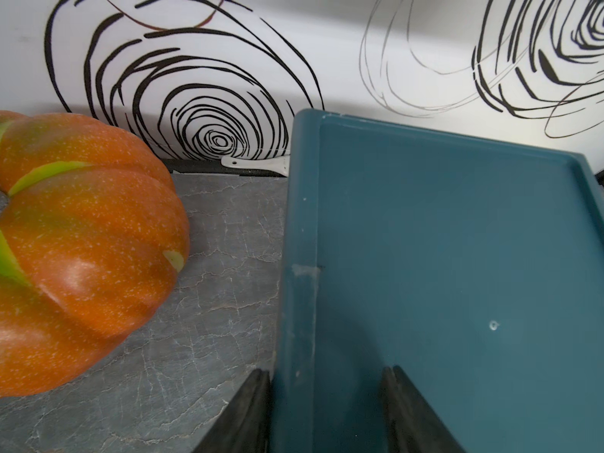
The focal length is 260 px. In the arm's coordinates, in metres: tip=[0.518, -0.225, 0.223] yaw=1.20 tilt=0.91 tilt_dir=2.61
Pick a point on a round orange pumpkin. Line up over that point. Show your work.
Round orange pumpkin: at (68, 272)
Going straight down, the gripper lands at: (323, 377)
Offset right in the image ~ -0.156 m
Offset up in the image ~ 0.056 m
Image right, in the arm's axes = (cos(yaw), sin(yaw)) = (cos(1.20), sin(1.20)) = (0.362, 0.932)
Image up, in the arm's axes = (-sin(yaw), cos(yaw)) = (-0.932, 0.362)
Move = offset right * image right + offset up * image up = -0.156 * (0.362, 0.932) + 0.056 * (-0.932, 0.362) = (-0.109, -0.125) m
New position = tip + move = (0.518, -0.225) + (-0.109, -0.125) = (0.409, -0.350) m
Distance to move = sqrt((-0.109)**2 + (-0.125)**2) = 0.166 m
Lined up before the move (within 0.02 m)? 0.166 >= 0.02, so no
